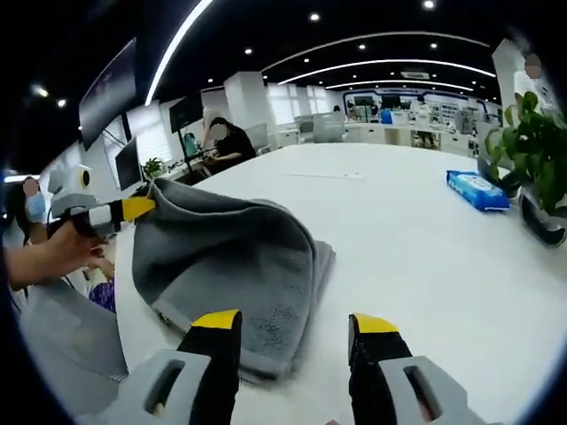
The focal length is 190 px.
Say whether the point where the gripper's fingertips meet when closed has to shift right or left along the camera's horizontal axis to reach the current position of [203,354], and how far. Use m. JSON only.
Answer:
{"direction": "left", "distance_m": 0.048}

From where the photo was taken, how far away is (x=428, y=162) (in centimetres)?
51.2

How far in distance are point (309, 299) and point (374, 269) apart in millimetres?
85

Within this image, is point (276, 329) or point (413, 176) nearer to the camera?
point (276, 329)

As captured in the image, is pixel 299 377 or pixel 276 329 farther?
pixel 276 329

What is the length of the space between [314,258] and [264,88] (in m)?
4.737

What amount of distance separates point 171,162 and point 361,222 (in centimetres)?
437.2

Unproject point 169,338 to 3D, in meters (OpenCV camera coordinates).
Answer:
(-0.139, 0.125, 0.151)

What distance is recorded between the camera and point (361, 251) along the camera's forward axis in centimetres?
22.5

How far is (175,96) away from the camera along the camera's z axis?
286.0cm

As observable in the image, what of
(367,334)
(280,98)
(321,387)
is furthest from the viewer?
(280,98)

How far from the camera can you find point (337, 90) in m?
5.091

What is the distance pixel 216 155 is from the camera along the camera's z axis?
2011mm

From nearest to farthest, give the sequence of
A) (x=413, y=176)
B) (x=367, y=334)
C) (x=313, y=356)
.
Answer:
(x=367, y=334) → (x=313, y=356) → (x=413, y=176)

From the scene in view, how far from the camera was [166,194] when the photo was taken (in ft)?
0.610

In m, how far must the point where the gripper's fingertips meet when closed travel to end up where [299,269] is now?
0.062

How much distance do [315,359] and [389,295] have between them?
0.095 meters

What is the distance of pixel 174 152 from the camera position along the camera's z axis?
3.302 m

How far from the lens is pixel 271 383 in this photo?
0.110 meters

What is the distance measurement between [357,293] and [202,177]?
2258 mm

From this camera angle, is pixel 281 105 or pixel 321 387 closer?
pixel 321 387

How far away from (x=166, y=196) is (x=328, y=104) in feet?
21.750

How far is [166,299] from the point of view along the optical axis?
14.8cm

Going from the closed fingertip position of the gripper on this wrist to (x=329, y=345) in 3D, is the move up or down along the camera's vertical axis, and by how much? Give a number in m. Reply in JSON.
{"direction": "down", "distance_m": 0.043}

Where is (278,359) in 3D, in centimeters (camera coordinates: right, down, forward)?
(-1.1, 10.2, 12.1)

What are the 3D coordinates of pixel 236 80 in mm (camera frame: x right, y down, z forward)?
(-1193, -3204, 2984)

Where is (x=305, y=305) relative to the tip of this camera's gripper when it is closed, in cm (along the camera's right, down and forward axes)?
(0.1, 1.6, 3.3)
